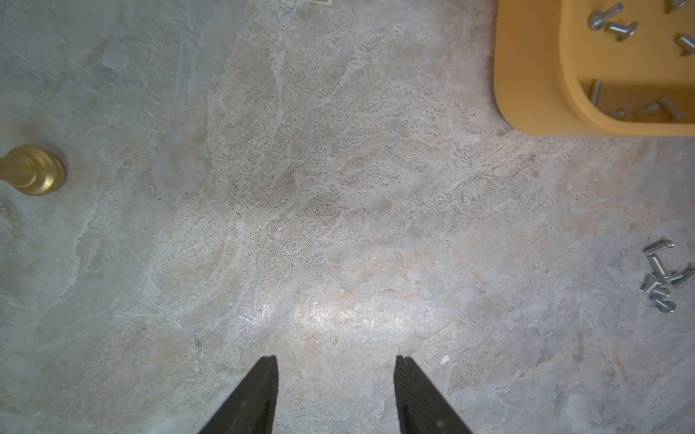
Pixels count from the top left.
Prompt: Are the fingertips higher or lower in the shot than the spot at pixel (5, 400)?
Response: higher

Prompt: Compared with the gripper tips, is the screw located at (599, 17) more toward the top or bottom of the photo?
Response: top

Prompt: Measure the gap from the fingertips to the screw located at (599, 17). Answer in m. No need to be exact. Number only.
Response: 0.28

